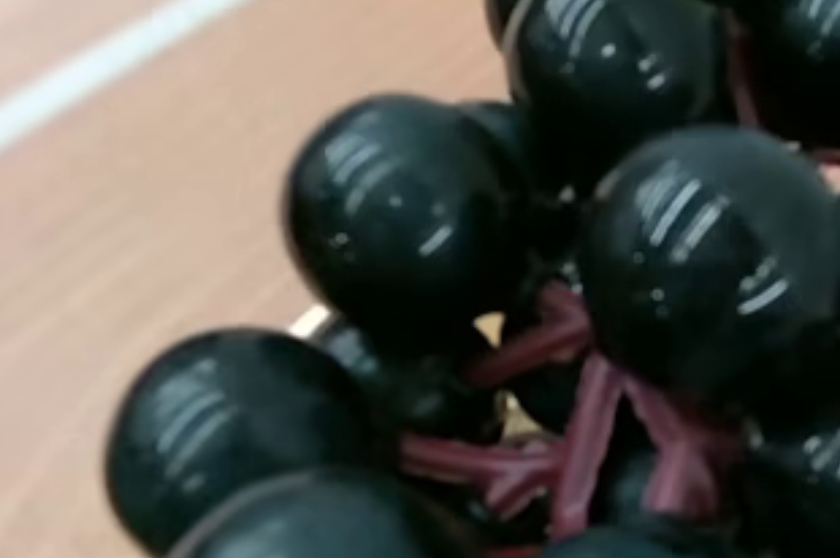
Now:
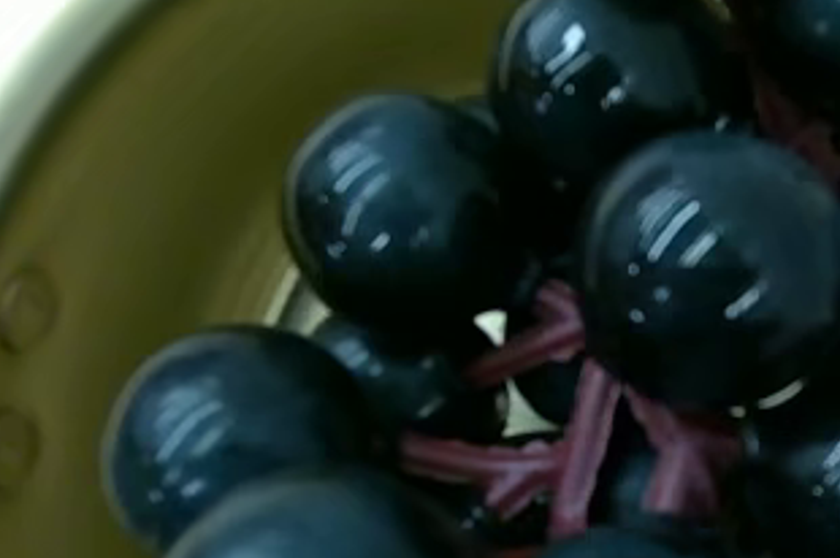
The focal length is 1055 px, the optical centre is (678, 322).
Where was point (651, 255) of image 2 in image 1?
moved
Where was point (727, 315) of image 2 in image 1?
moved
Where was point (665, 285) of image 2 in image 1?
moved
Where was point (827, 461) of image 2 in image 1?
moved
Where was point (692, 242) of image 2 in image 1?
moved
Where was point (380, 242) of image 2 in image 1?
moved
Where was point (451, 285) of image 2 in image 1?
on the gripper
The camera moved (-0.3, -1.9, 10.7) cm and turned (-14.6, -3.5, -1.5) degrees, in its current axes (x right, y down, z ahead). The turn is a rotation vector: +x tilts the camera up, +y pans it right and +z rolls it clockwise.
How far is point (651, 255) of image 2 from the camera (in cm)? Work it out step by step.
In image 1: it moved, so can't triangulate
Estimated depth ≈ 7.8 cm
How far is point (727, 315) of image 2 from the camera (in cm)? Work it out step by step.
In image 1: it moved, so can't triangulate
Estimated depth ≈ 7.8 cm
